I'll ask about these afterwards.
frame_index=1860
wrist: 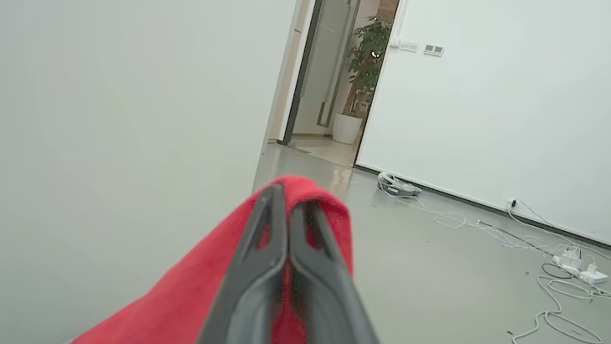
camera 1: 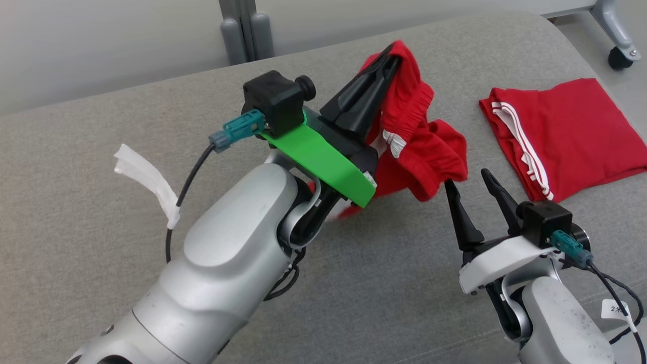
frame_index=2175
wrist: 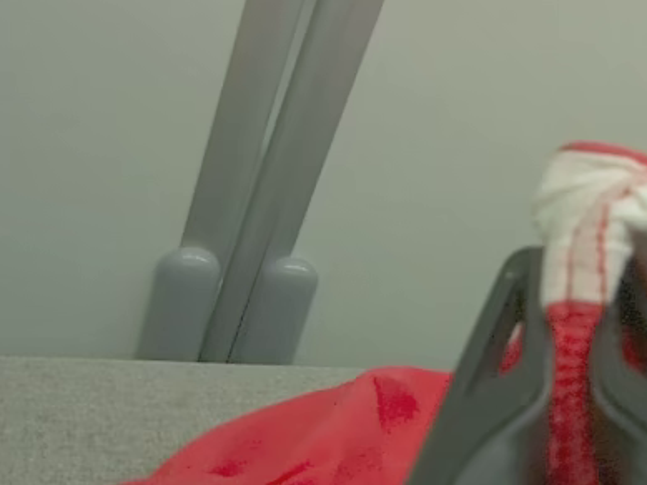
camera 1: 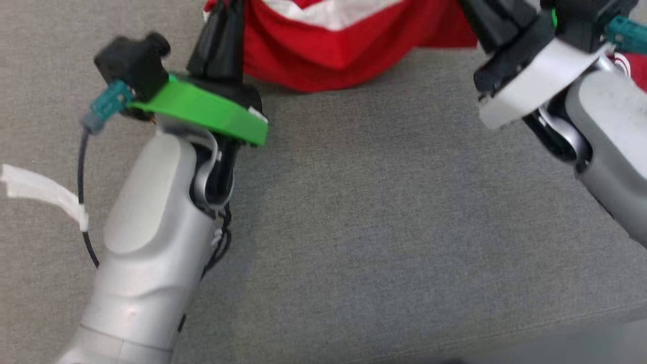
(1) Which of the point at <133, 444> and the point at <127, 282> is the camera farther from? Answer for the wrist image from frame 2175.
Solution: point at <127, 282>
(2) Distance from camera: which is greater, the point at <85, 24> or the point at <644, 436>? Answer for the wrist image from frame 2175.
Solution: point at <85, 24>
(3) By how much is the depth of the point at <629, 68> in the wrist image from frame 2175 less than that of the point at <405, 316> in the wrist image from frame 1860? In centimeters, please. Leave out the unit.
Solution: 101
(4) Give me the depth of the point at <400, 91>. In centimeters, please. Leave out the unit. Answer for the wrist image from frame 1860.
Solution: 399
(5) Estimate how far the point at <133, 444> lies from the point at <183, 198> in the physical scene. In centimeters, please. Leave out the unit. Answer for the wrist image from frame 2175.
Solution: 32
